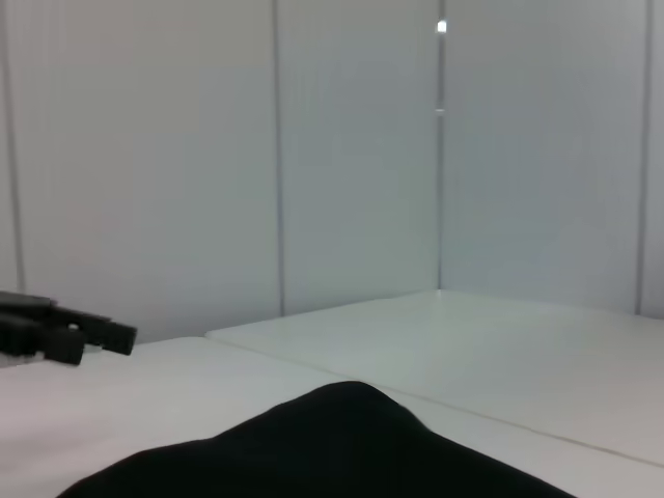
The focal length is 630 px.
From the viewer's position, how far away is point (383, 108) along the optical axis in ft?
3.759

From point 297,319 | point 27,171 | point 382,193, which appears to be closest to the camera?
point 27,171

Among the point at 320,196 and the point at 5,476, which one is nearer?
the point at 5,476

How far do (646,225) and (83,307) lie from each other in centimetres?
84.4

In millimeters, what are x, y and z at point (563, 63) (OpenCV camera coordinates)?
(374, -310, 1051)

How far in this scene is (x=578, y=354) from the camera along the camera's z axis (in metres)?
0.782

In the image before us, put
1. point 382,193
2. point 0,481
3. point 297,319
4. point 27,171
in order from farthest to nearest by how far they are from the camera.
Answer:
point 382,193 → point 297,319 → point 27,171 → point 0,481

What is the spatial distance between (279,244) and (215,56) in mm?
310

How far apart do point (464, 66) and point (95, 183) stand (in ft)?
2.273

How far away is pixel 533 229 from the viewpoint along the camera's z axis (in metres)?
1.112

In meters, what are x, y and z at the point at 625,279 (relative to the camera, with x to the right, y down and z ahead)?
(0.457, 0.046, 1.011)

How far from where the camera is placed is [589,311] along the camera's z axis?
1.039m

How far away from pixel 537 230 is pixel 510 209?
6.5cm

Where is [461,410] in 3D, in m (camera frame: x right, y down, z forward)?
(0.114, 0.148, 0.584)

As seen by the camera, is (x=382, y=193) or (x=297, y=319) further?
(x=382, y=193)

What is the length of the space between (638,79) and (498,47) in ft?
0.836

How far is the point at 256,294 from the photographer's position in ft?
3.375

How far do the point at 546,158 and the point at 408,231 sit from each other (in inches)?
11.10

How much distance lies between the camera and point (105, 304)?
2.931ft

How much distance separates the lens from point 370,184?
1.145 m

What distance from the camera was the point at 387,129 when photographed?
1156 mm

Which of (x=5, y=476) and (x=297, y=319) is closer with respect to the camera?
(x=5, y=476)

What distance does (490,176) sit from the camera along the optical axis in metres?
1.162
